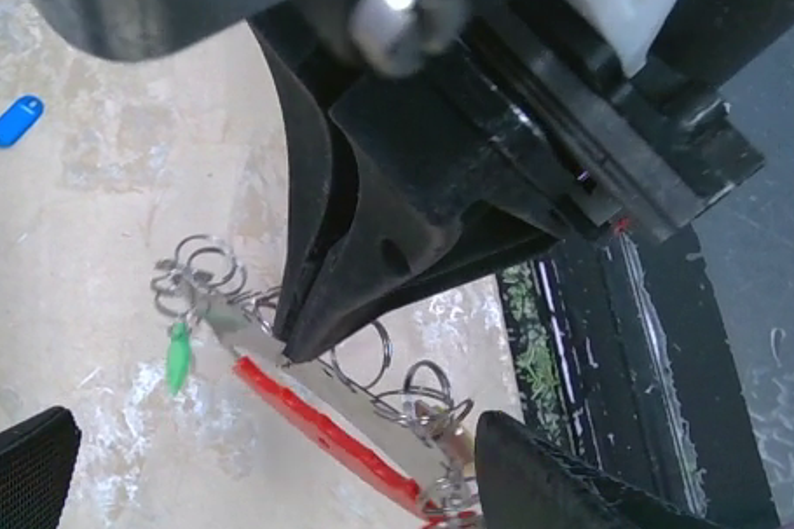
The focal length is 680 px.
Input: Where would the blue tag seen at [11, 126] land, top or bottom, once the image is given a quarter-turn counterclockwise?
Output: bottom
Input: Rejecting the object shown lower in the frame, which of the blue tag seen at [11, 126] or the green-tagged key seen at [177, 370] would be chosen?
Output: the blue tag
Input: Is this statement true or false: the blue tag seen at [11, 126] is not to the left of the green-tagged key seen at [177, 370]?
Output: false
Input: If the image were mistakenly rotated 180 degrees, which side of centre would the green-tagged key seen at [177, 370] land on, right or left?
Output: right
